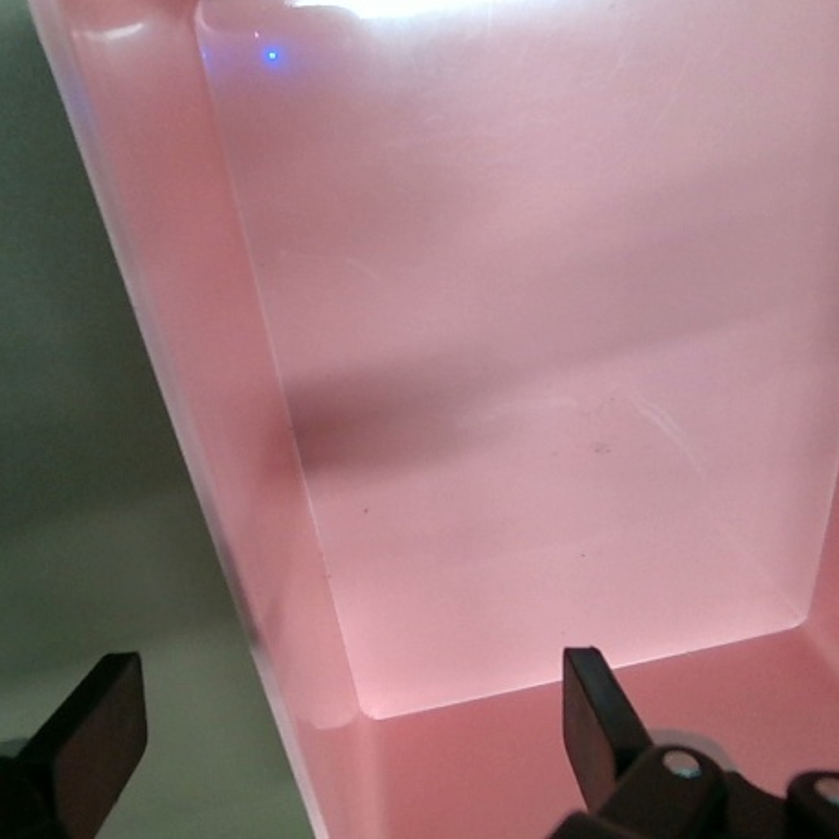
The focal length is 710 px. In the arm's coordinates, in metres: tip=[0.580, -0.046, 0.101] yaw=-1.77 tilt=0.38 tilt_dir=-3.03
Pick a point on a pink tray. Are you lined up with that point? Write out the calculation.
Pink tray: pixel (500, 256)
Going straight down, the gripper lands at: (332, 439)
Error right in the picture ≈ 0.057 m
Error up in the picture ≈ 0.063 m
Picture right, in the arm's axes = (cos(yaw), sin(yaw)) = (cos(-1.77), sin(-1.77)) = (-0.198, -0.980)
Picture up, in the arm's axes = (-sin(yaw), cos(yaw)) = (0.980, -0.198)
Move = error right · picture right + error up · picture up = 0.057 · (-0.198, -0.980) + 0.063 · (0.980, -0.198) = (0.050, -0.068) m
New position = tip + move = (0.580, -0.046) + (0.050, -0.068) = (0.630, -0.114) m
Length of the move = √(0.050² + (-0.068)²) = 0.084 m
Lined up (within 0.02 m)? 0.084 ≥ 0.02, so no
